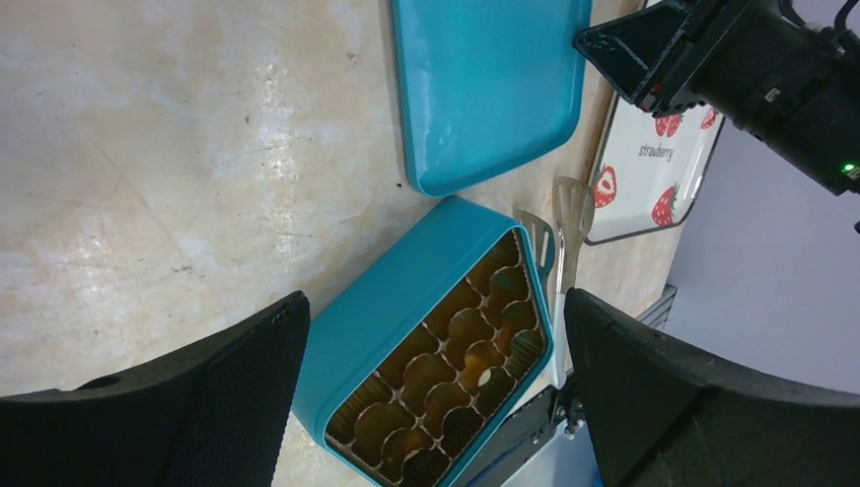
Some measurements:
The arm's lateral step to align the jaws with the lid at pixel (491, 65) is 0.036 meters right.
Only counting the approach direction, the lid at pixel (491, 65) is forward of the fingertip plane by 0.203 meters.
